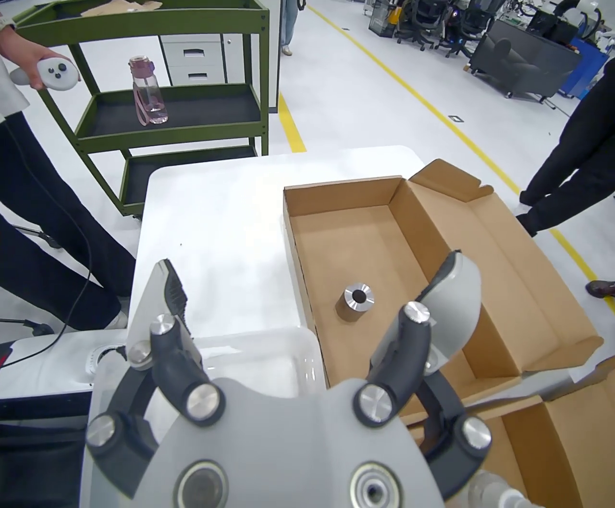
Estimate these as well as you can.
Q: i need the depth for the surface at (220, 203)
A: ~42.3 centimetres.
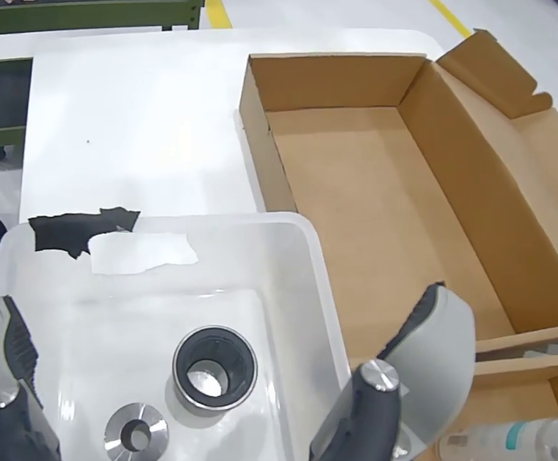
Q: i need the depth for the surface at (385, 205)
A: ~38.5 centimetres.
